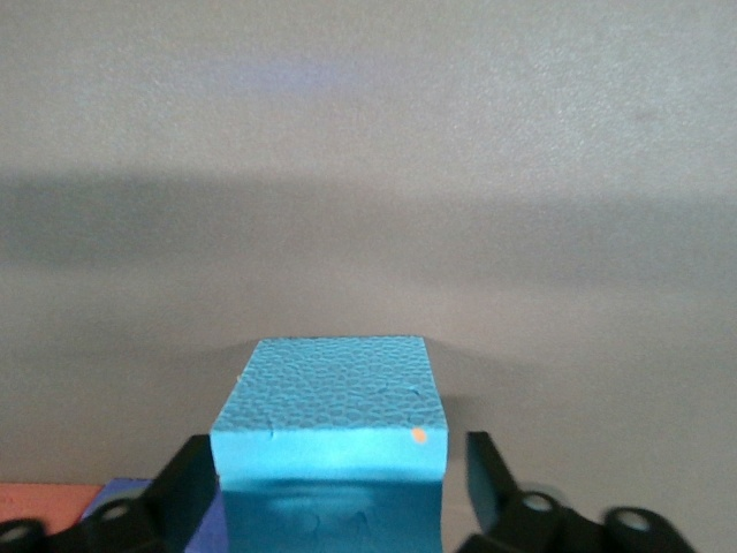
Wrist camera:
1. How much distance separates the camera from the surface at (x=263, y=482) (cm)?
11.1cm
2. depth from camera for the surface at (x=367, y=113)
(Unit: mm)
144mm
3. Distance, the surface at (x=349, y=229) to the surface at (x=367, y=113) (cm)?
3.8cm
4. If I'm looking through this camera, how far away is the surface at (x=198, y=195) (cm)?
15.0cm
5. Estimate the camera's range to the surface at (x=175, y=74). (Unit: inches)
5.5in
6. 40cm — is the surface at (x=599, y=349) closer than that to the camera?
yep
